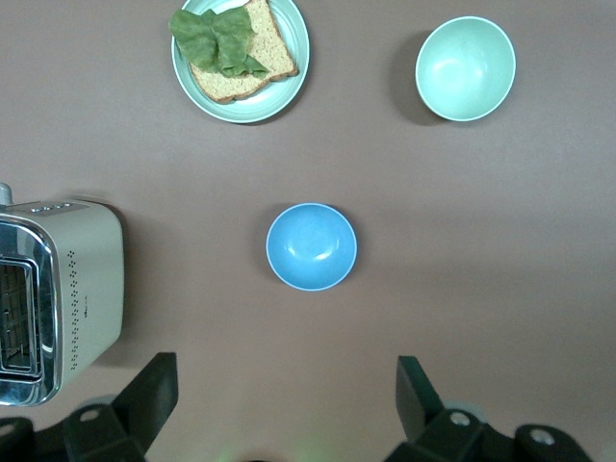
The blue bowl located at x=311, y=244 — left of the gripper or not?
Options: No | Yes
No
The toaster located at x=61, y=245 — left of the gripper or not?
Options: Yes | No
Yes
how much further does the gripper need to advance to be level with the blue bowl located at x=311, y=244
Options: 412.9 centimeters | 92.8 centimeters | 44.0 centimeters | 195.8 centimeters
44.0 centimeters
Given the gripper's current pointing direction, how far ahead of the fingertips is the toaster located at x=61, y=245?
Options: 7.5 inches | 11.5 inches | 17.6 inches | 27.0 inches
11.5 inches
